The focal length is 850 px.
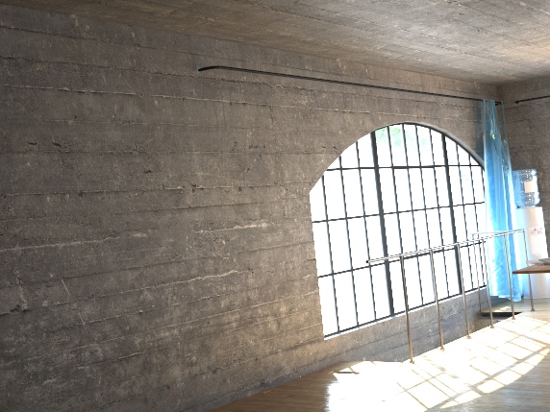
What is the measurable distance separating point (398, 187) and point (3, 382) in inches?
1260

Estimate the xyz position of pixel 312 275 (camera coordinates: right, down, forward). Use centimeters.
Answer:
(29, 54, 671)

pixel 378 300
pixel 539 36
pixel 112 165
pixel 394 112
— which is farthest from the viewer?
pixel 378 300

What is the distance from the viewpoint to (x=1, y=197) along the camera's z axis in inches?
172

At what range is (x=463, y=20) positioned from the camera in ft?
20.6

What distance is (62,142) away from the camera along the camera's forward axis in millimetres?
4754

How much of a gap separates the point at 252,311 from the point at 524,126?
543 cm

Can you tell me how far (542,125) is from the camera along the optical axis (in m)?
10.1

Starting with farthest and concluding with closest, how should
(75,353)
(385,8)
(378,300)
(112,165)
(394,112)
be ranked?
(378,300), (394,112), (385,8), (112,165), (75,353)

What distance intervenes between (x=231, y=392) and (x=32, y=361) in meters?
1.70

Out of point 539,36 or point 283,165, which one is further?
point 539,36

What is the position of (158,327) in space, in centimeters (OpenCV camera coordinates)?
(-73, 75, 526)

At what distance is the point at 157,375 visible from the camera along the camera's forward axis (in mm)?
5216

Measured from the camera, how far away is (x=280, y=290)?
6.34m

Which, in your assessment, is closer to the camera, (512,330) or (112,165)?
(112,165)

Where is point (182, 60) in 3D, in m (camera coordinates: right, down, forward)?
(-0.63, -0.98, 5.66)

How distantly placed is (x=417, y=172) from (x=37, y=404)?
33709 millimetres

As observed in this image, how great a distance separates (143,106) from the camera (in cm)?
532

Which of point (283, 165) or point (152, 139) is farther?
point (283, 165)

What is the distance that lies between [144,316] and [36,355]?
84 centimetres

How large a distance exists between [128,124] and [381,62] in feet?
10.7

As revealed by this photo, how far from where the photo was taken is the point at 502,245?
368 inches

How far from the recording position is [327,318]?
70.0 feet
